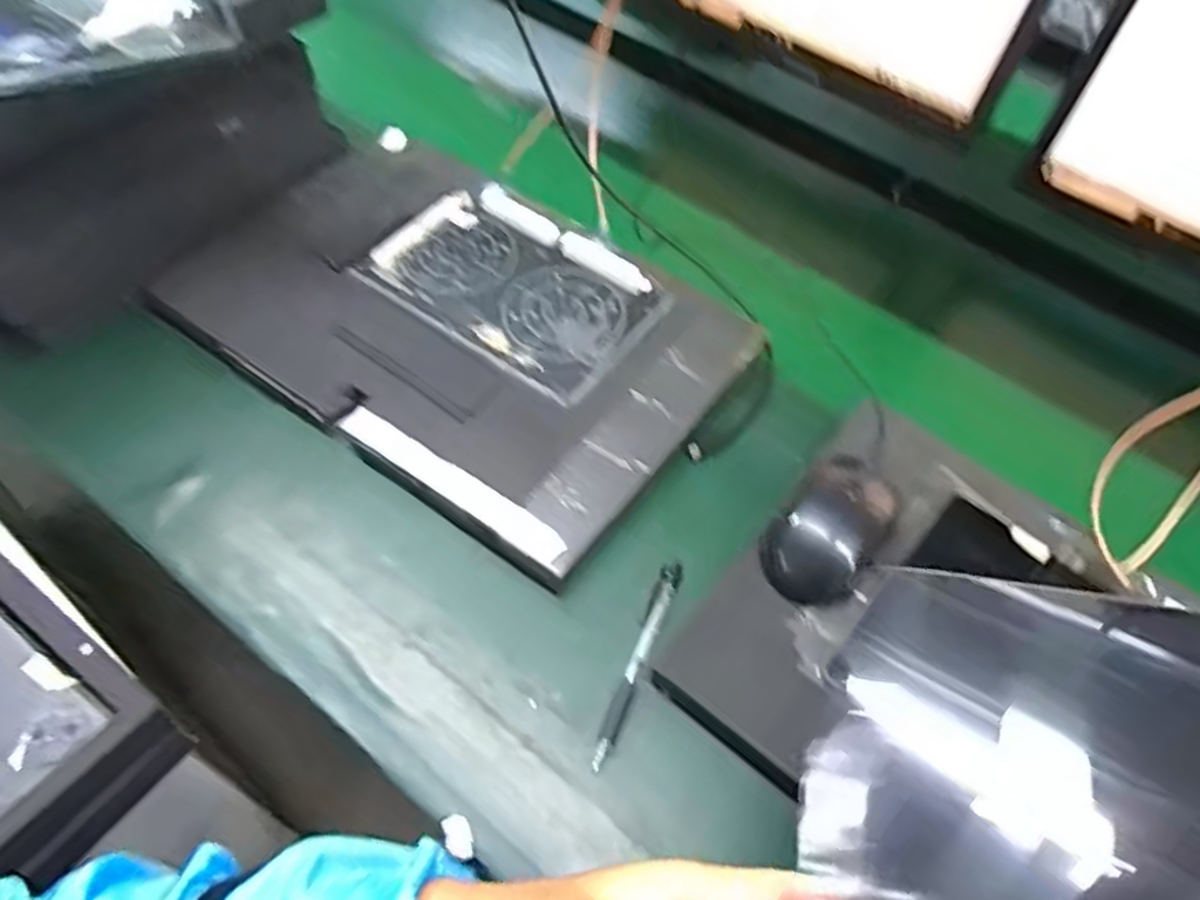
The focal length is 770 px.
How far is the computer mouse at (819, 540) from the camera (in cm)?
48.6
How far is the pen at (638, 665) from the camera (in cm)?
46.7
